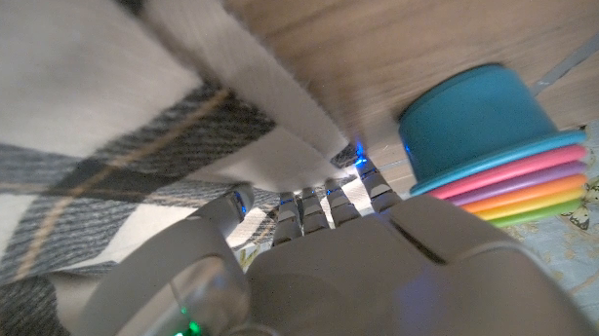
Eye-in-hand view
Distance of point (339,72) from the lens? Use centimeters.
8.8 cm.

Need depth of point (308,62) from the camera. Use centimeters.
7.8 cm.

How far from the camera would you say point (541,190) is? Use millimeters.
96 mm.

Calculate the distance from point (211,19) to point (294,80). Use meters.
0.034 m.

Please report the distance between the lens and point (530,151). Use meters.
0.096 m.

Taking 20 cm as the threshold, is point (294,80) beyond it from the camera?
No.

